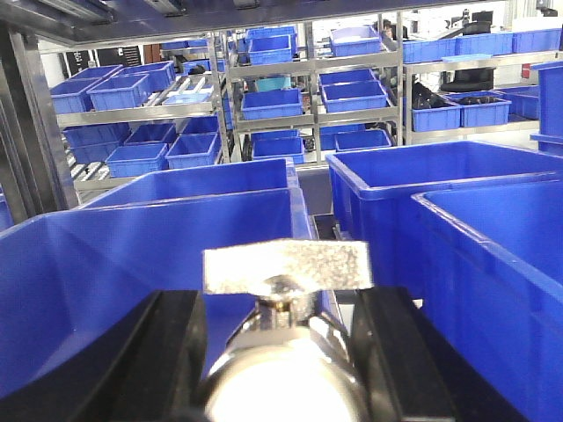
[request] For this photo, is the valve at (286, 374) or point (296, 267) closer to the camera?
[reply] valve at (286, 374)
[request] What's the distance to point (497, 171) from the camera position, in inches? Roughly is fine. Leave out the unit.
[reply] 34
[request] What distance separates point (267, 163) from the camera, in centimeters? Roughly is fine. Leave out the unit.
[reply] 107
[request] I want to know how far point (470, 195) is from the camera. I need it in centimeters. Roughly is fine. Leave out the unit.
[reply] 58
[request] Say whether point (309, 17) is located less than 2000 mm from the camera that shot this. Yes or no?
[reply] Yes
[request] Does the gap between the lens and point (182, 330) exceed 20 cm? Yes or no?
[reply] No
